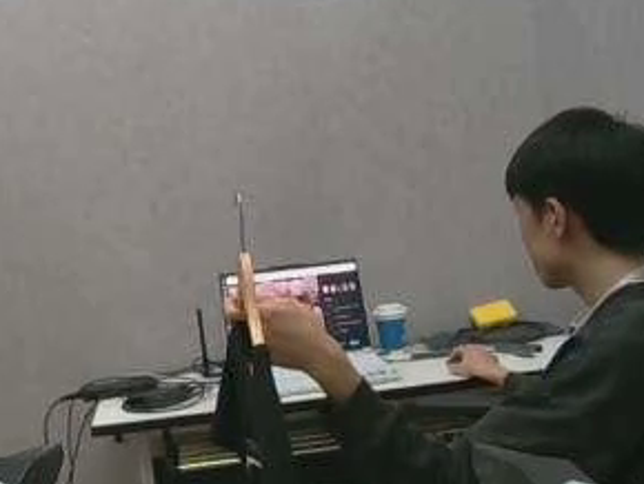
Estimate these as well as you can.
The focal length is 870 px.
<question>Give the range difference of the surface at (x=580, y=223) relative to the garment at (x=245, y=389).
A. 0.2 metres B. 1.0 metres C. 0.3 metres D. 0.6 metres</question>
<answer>A</answer>
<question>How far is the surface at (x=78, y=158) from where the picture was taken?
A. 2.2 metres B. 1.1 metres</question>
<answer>A</answer>
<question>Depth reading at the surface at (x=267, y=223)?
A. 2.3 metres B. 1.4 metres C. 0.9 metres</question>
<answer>A</answer>
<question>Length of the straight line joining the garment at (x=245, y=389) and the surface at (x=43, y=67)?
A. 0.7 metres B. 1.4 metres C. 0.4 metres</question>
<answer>B</answer>
